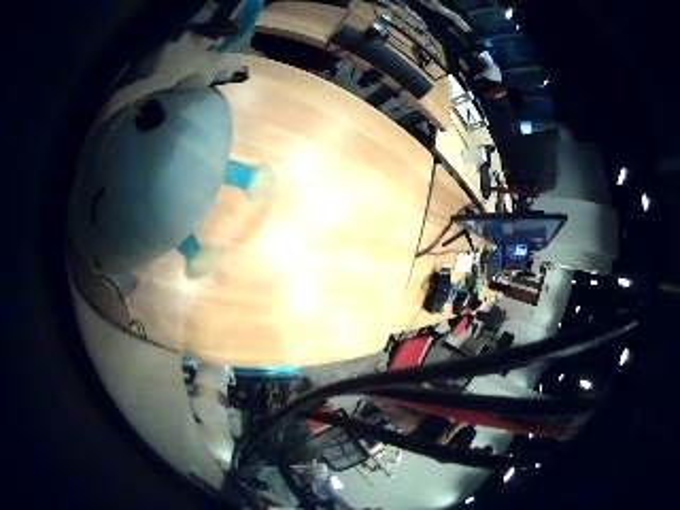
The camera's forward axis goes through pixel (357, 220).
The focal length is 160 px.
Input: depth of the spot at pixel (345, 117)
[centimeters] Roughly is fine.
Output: 33
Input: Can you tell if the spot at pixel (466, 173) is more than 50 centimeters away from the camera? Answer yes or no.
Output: yes
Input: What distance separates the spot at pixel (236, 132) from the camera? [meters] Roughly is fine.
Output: 0.22
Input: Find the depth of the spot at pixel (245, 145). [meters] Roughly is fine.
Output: 0.24
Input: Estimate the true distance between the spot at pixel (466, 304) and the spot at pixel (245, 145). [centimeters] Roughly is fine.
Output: 136
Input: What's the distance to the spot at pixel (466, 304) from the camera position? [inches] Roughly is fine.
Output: 36
